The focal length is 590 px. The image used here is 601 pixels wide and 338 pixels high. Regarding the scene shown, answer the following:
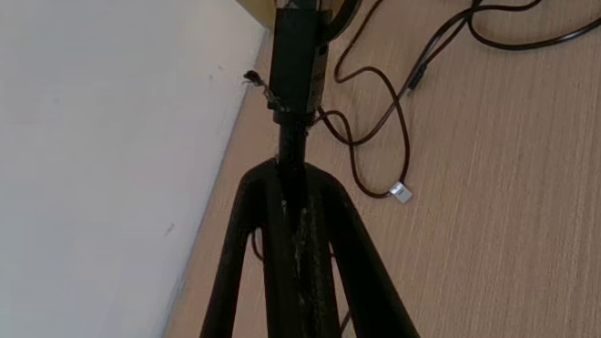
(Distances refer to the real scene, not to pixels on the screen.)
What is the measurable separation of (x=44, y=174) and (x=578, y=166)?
0.387 meters

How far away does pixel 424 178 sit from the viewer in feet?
1.493

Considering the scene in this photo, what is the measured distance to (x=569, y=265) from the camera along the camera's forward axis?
363 millimetres

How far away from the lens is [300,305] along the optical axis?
9.5 centimetres

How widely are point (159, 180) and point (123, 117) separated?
67mm

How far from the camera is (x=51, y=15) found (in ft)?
1.586

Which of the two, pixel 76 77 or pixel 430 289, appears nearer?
pixel 430 289

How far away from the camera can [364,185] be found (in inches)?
19.13

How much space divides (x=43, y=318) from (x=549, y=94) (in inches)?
16.16

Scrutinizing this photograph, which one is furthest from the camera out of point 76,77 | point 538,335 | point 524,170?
point 76,77

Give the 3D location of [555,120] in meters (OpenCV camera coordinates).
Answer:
(0.166, -0.031, 0.418)

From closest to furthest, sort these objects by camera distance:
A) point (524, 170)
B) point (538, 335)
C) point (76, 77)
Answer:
point (538, 335) → point (524, 170) → point (76, 77)

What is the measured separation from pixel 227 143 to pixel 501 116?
27.9cm

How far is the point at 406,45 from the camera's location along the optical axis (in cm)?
53.7

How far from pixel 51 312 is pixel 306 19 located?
42.6 cm

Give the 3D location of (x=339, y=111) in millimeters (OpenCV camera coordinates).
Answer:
(32, -50, 546)

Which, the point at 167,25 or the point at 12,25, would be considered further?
the point at 167,25

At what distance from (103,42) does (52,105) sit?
7.8cm

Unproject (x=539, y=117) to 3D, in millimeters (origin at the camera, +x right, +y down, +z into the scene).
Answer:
(159, -34, 426)

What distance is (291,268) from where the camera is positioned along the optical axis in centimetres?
10.1

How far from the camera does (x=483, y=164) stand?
1.415ft

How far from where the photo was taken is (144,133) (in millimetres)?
541

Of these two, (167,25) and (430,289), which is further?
(167,25)
